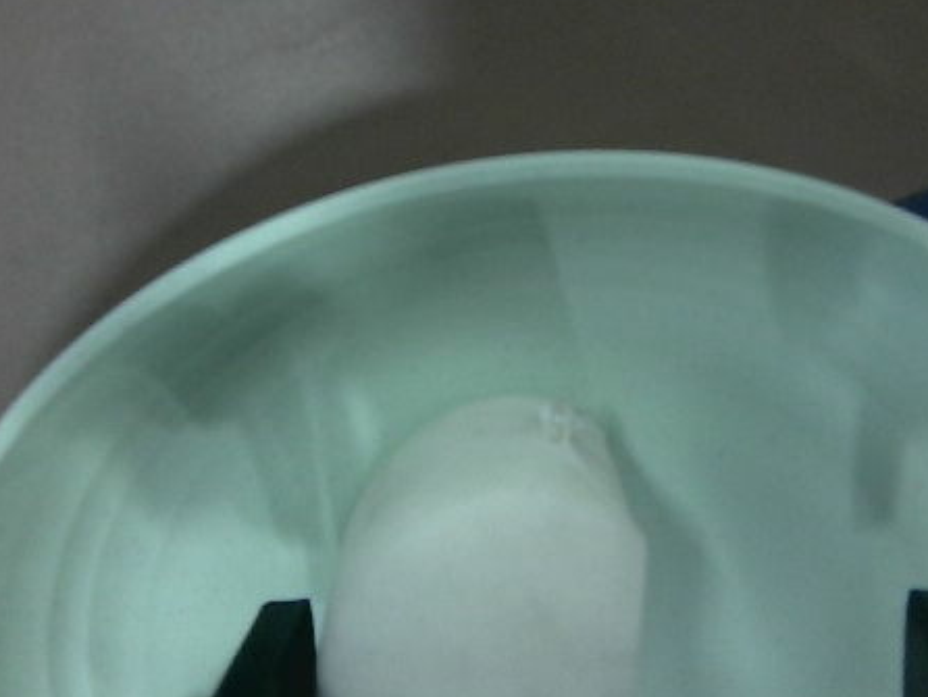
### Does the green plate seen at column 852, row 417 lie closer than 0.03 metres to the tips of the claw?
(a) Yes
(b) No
b

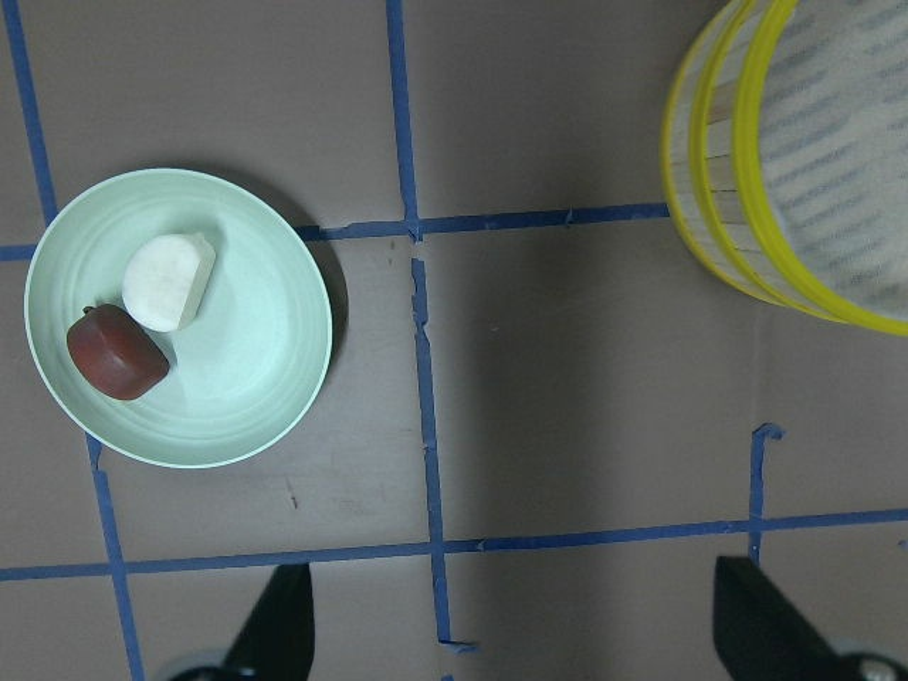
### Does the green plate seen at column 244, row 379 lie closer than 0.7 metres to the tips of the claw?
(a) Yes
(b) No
a

